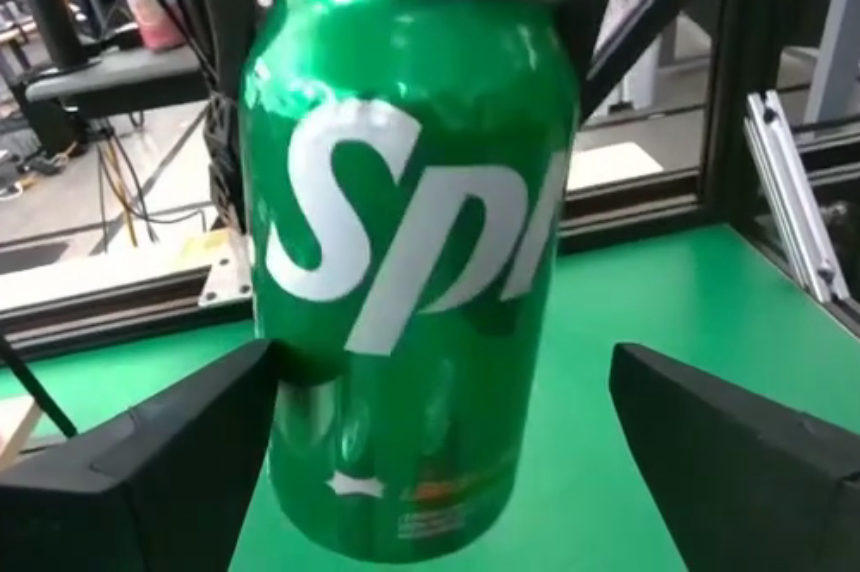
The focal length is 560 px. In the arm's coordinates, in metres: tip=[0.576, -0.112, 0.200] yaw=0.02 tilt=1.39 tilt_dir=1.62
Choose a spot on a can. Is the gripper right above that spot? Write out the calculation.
Can: pixel (408, 248)
Spot straight below the gripper: (446, 364)
Offset right in the image ≈ -0.002 m
Offset up in the image ≈ -0.009 m (measured parallel to the ground, though from here the point appears above the landing spot)
Image right, in the arm's axes = (cos(yaw), sin(yaw)) = (cos(0.02), sin(0.02)) = (1.000, 0.020)
Image up, in the arm's axes = (-sin(yaw), cos(yaw)) = (-0.020, 1.000)
Move = offset right × image right + offset up × image up = -0.002 × (1.000, 0.020) + (-0.009) × (-0.020, 1.000) = (-0.002, -0.009) m
Target = tip + move = (0.576, -0.112) + (-0.002, -0.009) = (0.574, -0.121) m
Distance to move = √((-0.002)² + (-0.009)²) = 0.009 m
Lined up (within 0.02 m)? 0.009 < 0.02, so yes
